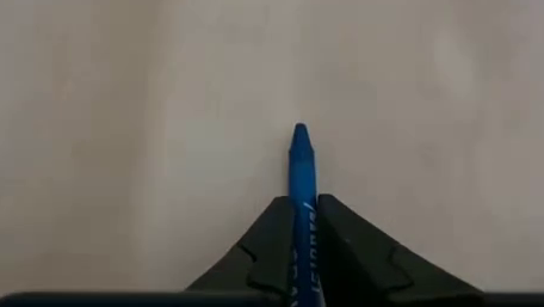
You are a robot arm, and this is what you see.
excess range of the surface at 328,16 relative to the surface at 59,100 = 22 millimeters
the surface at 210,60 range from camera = 128 millimeters
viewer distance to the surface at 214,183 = 113 millimeters
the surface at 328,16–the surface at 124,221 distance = 98 millimeters
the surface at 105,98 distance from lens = 119 millimeters
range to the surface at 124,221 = 107 millimeters
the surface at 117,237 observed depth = 105 millimeters
